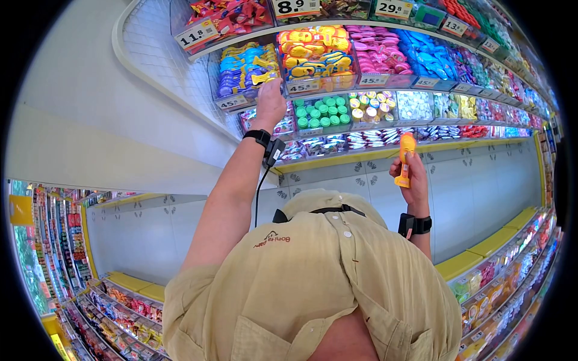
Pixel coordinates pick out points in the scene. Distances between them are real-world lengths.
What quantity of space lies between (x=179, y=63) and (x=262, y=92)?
9.04 inches

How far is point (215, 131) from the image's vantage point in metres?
0.482

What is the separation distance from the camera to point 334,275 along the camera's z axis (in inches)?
6.48

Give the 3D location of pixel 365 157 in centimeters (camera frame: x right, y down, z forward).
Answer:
(61.5, -22.2, 135.8)

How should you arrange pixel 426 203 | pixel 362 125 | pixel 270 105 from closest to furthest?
pixel 426 203 < pixel 270 105 < pixel 362 125

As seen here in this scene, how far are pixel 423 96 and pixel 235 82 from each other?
0.816 m

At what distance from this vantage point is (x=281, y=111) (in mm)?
430

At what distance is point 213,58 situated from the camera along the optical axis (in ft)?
1.575

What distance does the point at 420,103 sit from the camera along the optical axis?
24.59 inches

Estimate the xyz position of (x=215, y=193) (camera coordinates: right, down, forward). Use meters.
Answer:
(-0.122, 0.014, 0.302)

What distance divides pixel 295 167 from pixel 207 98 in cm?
98.5

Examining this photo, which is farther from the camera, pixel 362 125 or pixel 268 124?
pixel 362 125

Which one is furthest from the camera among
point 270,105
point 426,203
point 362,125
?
point 362,125

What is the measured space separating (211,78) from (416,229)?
0.684 m

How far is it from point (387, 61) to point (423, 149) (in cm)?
124.8

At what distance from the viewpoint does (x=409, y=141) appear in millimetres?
340

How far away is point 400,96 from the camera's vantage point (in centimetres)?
64.0

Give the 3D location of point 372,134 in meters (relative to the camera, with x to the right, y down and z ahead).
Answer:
(0.452, -0.269, 0.880)

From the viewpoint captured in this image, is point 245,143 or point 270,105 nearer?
point 245,143

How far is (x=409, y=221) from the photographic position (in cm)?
31.2

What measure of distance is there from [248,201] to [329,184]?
1189 millimetres

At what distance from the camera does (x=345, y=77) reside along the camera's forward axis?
44.7cm
